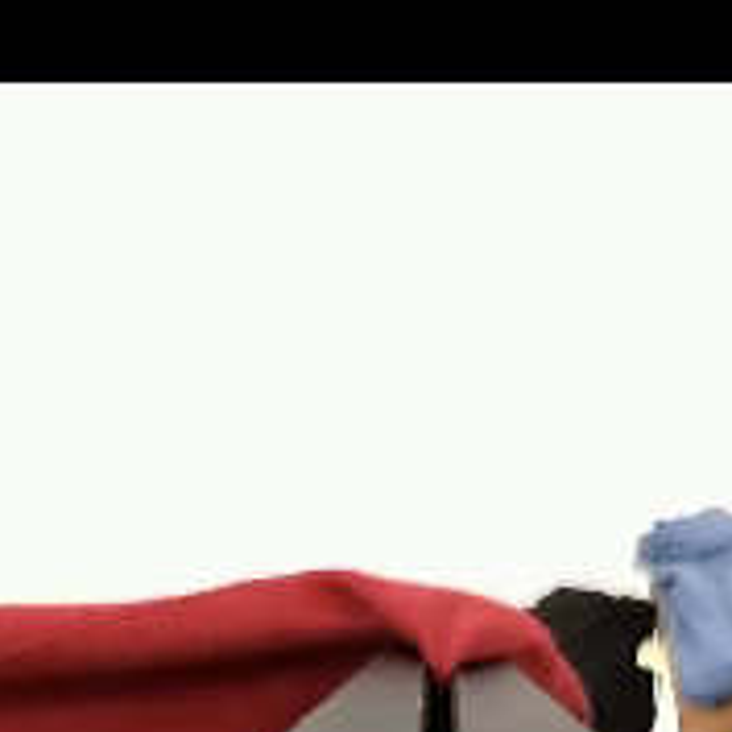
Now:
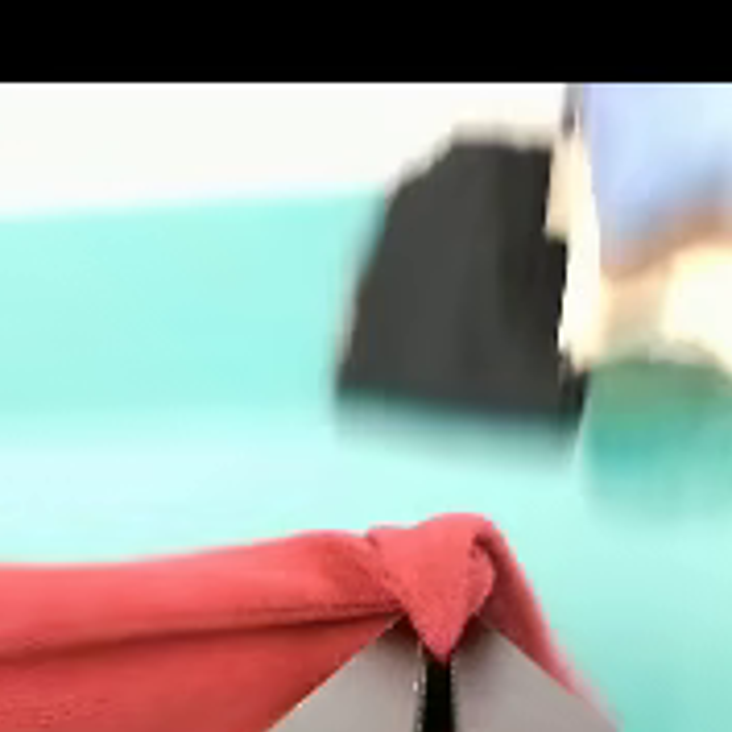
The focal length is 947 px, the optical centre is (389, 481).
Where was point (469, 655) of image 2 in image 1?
on the gripper
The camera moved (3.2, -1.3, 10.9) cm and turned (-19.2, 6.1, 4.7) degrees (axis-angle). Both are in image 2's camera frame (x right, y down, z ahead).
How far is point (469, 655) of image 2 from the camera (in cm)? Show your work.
In image 1: it moves with the camera, so can't triangulate
Depth by eye ≈ 14.4 cm
